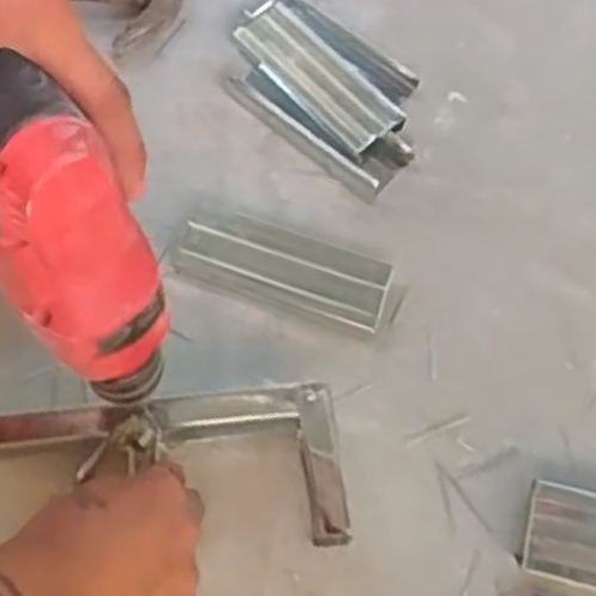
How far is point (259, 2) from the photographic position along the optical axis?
70.0 centimetres

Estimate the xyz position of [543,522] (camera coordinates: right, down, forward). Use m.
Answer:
(0.136, 0.124, 0.570)

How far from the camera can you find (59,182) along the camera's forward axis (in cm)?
28.9

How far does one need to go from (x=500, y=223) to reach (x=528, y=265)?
0.03 meters

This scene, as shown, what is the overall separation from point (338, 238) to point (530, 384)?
15.2cm

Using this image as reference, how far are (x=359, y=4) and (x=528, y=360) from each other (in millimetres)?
306

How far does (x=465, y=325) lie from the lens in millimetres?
625

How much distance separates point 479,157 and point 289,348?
20.3 centimetres

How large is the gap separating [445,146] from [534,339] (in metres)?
0.15

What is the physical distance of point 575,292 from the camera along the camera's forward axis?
2.130ft

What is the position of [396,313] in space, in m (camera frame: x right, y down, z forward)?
(0.062, 0.008, 0.618)

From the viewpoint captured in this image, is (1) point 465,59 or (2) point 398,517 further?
(1) point 465,59

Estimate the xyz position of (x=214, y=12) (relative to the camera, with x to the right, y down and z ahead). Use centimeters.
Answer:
(-6.5, -22.5, 70.0)

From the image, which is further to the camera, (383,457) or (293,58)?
(293,58)

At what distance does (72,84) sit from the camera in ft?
1.02

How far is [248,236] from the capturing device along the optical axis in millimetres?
628

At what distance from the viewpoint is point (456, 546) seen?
0.57m

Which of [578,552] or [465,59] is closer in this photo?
[578,552]

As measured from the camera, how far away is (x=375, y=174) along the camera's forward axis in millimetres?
657

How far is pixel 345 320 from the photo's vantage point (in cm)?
60.9

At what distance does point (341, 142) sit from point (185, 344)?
0.19m
